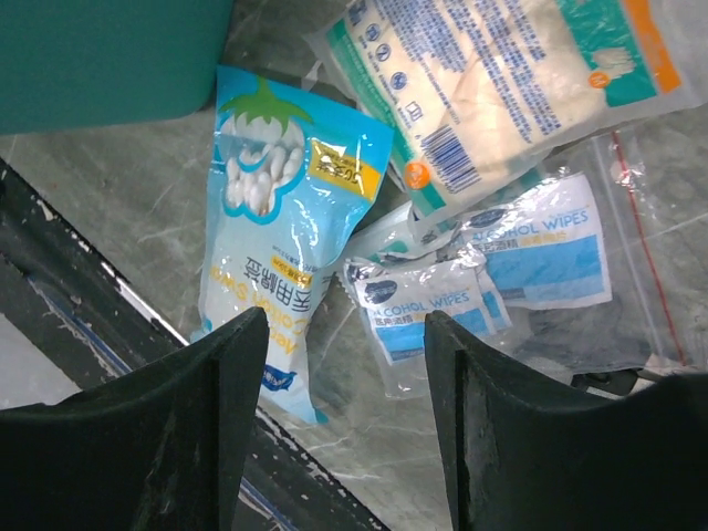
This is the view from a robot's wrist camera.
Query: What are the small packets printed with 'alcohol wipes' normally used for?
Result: Cleaning and disinfecting skin or surfaces
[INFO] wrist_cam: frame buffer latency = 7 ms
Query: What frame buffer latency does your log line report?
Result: 7 ms
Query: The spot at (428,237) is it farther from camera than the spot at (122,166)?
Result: No.
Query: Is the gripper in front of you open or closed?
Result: Open
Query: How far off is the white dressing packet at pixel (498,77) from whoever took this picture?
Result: Around 137 millimeters.
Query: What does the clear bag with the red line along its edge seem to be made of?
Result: Transparent plastic
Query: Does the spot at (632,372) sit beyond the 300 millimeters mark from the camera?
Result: No.
